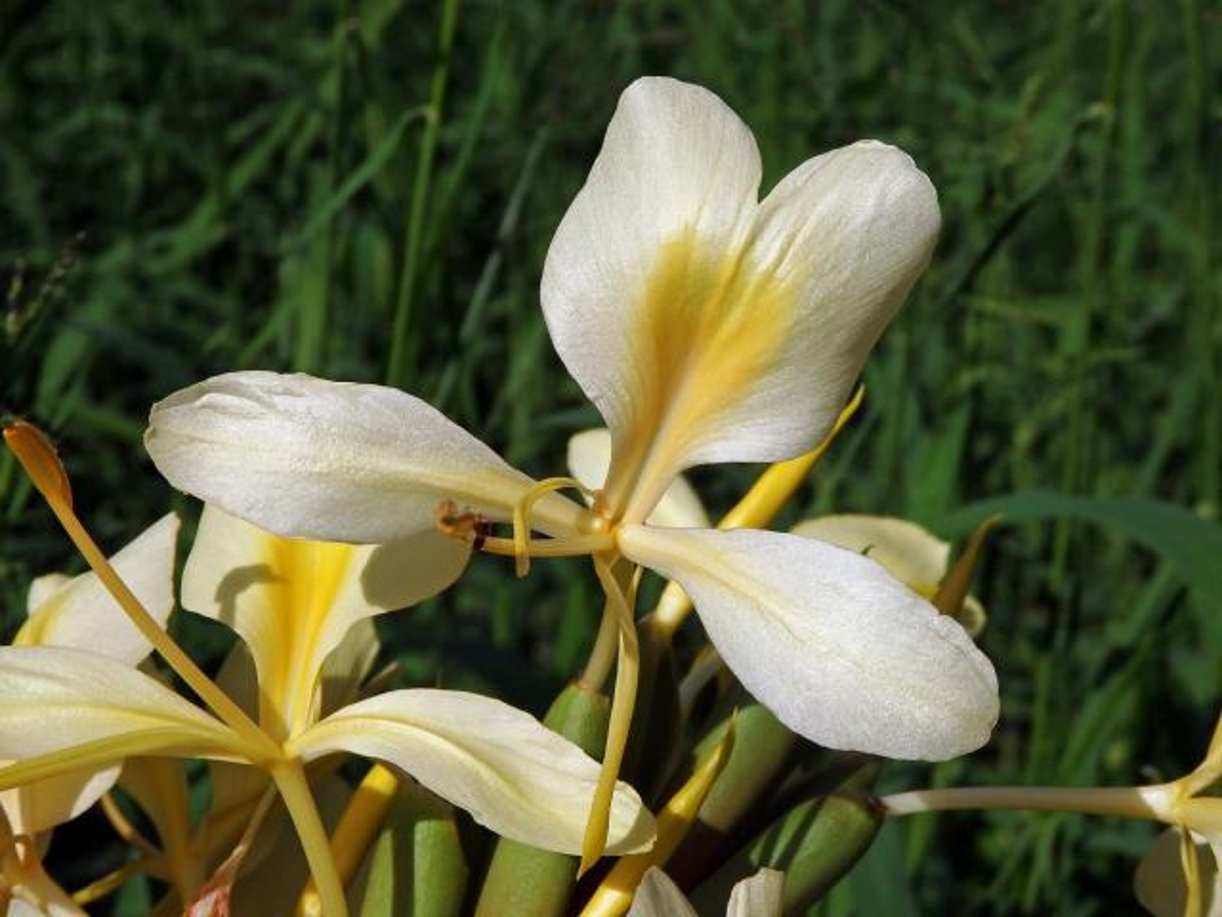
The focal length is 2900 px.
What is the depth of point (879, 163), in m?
0.289
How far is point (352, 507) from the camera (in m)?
0.291
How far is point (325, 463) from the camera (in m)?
0.290
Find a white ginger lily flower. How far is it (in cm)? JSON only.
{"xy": [673, 400], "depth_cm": 30.8}
